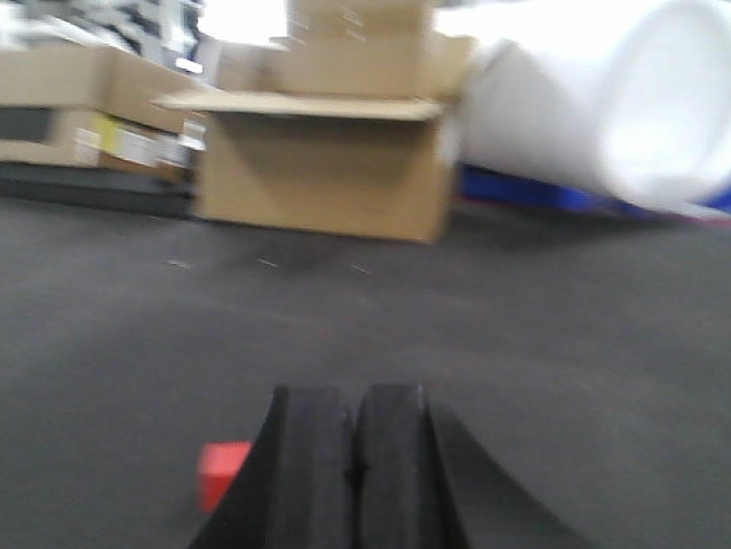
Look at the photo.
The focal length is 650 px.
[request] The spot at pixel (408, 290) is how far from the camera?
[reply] approximately 863 mm
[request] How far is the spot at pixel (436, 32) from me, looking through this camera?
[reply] approximately 1025 mm
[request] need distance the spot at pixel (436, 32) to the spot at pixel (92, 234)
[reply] approximately 675 mm
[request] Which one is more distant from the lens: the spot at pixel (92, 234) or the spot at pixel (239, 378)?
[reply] the spot at pixel (92, 234)
